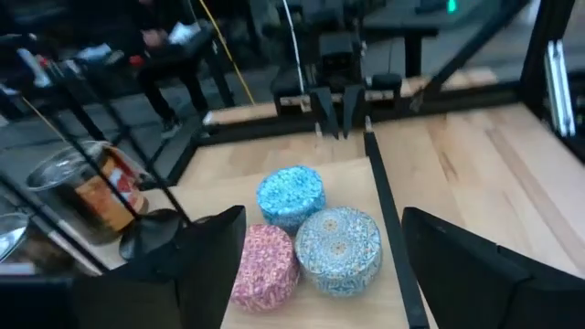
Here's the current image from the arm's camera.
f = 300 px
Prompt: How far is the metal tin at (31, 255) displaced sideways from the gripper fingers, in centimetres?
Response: Left by 21.2 cm

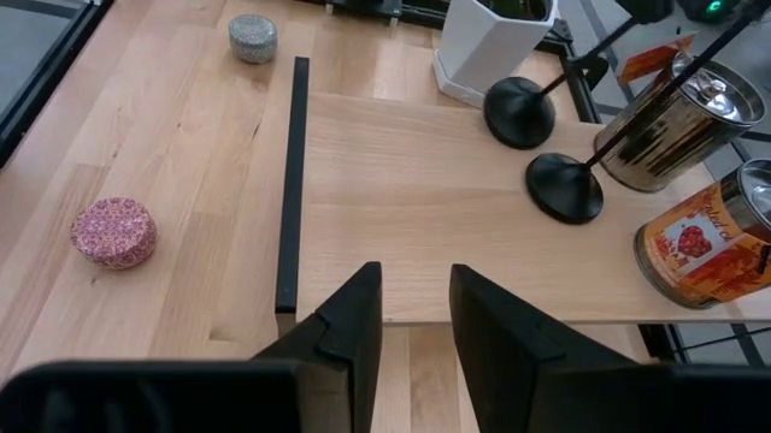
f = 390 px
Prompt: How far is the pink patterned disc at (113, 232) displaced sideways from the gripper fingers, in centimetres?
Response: Left by 24.8 cm

